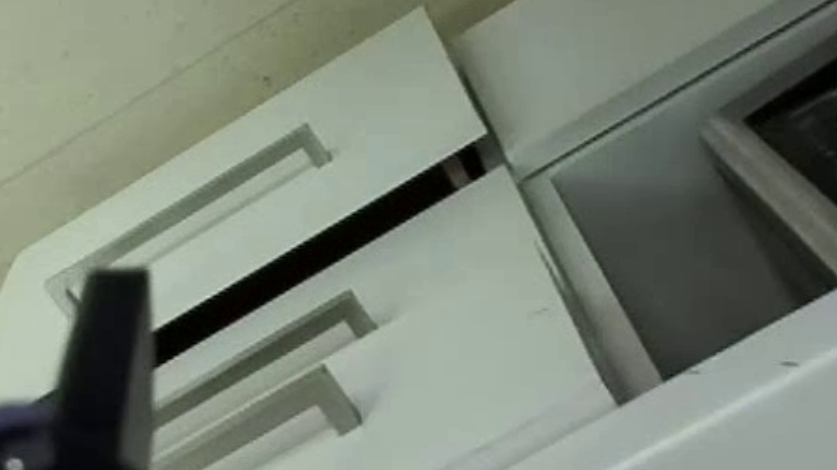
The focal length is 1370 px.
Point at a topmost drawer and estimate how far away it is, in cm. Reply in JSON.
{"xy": [369, 120], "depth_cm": 113.0}
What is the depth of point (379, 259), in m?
0.94
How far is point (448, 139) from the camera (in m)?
0.99
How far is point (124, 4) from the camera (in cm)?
147.7
